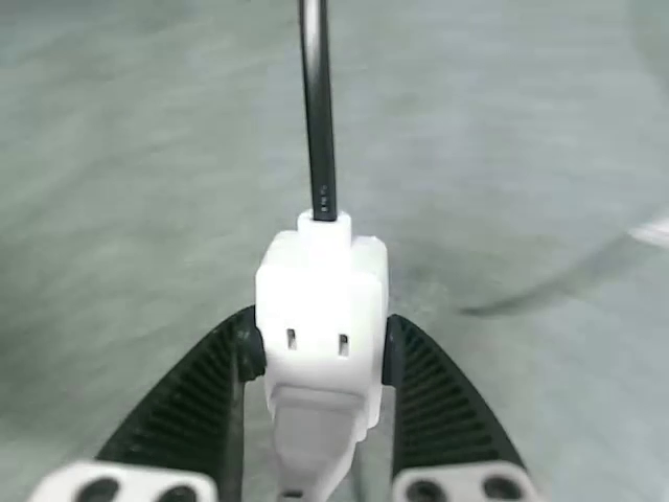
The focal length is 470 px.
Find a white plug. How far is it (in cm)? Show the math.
Position in the image: (321, 277)
Edge pixels: (267, 356), (382, 356)
Span in the image = 382 - 267 = 115 px
Actual span ≈ 3.0 cm
Distance = focal length × actual span / span in the image = 470 × 3.0 / 115 = 12.3 cm
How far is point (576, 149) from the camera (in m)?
0.262
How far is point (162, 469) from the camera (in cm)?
7.7
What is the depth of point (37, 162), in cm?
20.7
